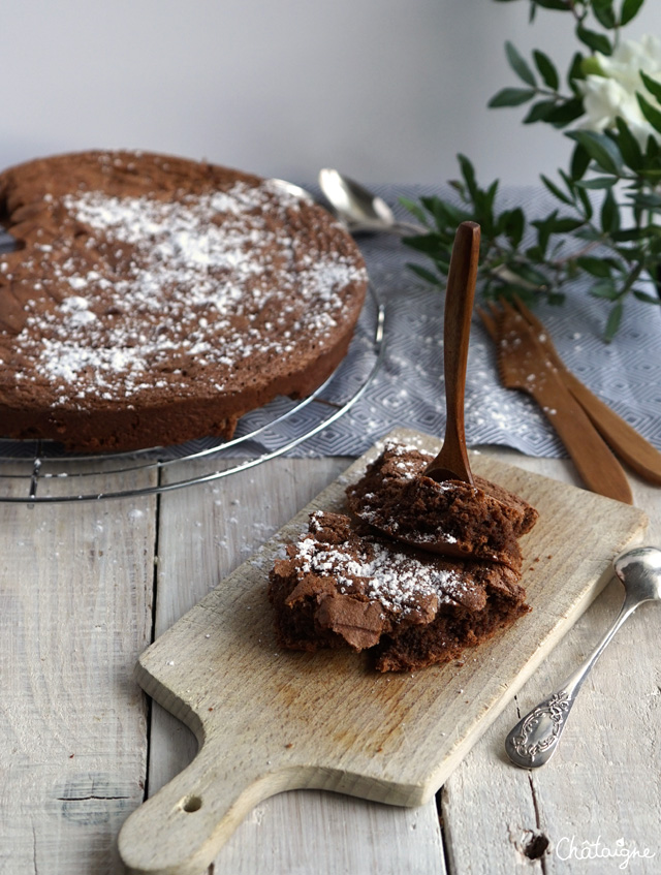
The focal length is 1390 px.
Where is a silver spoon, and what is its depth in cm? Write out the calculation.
Position in the image: (362, 207)
Edge pixels: (319, 181), (428, 232)
Span in pixels = √((428 − 319)² + (232 − 181)²) = 120 px
True span ≈ 7.2 cm
Distance = focal length × true span / span in pixels = 1390 × 7.2 / 120 = 83.4 cm
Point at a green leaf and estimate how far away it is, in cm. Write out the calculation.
Position in the image: (599, 149)
Edge pixels: (572, 130), (621, 166)
Span in pixels = √((621 − 572)² + (166 − 130)²) = 61 px
True span ≈ 3.1 cm
Distance = focal length × true span / span in pixels = 1390 × 3.1 / 61 = 70.6 cm
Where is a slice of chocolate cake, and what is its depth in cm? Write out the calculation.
Position in the image: (386, 596)
Edge pixels: (271, 582), (525, 613)
Span in pixels = √((525 − 271)² + (613 − 582)²) = 256 px
True span ≈ 10.2 cm
Distance = focal length × true span / span in pixels = 1390 × 10.2 / 256 = 55.4 cm
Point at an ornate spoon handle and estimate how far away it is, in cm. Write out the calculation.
Position in the image: (557, 708)
Edge pixels: (515, 763), (635, 598)
Span in pixels = √((635 − 515)² + (763 − 598)²) = 204 px
True span ≈ 8.0 cm
Distance = focal length × true span / span in pixels = 1390 × 8.0 / 204 = 54.5 cm
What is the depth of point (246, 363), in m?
0.642
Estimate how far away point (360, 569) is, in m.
0.562
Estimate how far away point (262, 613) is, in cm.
57.4
